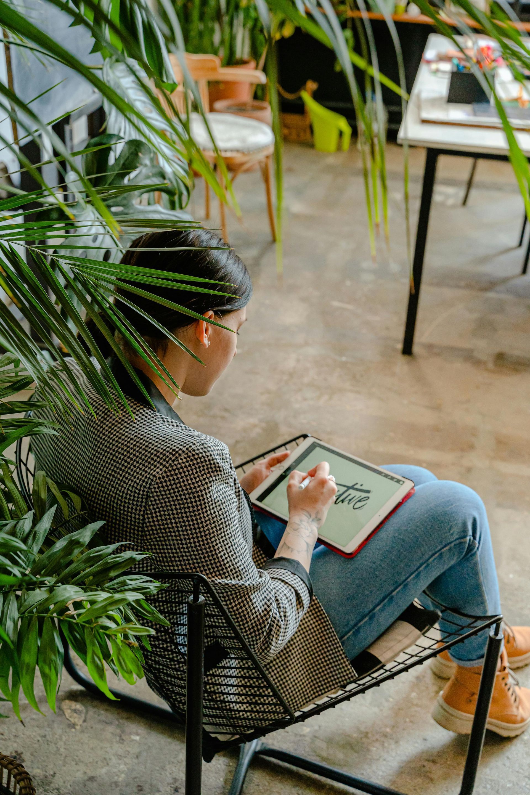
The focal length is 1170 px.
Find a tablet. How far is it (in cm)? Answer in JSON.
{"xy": [350, 497], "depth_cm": 189.0}
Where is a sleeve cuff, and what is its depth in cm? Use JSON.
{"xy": [291, 568], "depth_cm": 168.1}
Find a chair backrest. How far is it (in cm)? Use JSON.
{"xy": [224, 652], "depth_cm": 162.8}
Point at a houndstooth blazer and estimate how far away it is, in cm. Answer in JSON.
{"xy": [194, 532], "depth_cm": 152.9}
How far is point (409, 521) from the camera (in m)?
1.82
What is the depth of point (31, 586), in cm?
138.7
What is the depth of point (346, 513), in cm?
186.2
